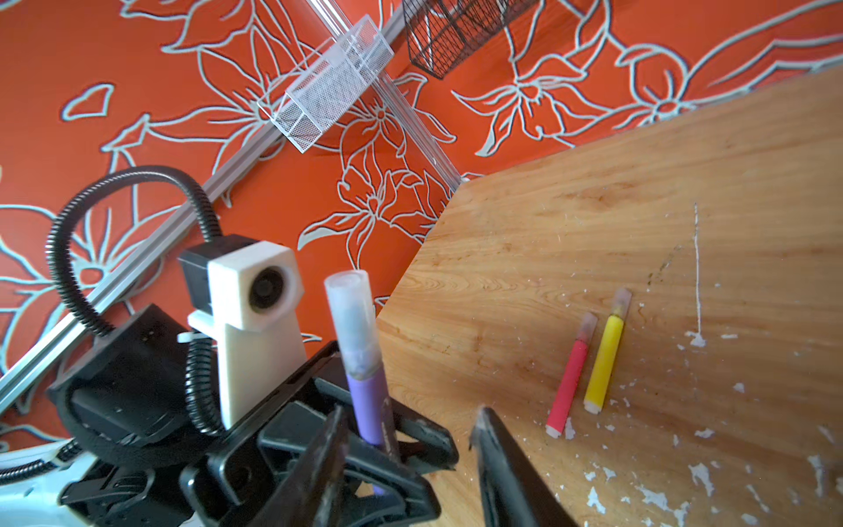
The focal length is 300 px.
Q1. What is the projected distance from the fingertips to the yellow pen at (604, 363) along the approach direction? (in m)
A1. 0.160

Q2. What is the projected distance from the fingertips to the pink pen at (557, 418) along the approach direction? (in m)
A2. 0.135

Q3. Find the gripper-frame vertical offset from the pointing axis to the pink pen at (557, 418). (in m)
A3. 0.187 down

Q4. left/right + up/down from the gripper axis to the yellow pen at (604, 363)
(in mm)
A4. 201 to the right, 142 down

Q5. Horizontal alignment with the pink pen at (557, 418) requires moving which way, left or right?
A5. right

